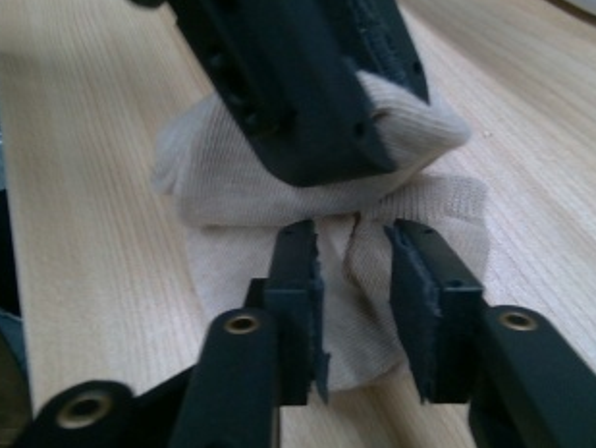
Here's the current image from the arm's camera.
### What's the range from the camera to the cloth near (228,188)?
Around 10.2 centimetres.

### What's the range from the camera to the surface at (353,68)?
Around 7.3 centimetres.

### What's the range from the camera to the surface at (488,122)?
Around 14.1 centimetres.

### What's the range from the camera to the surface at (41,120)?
Around 18.5 centimetres.

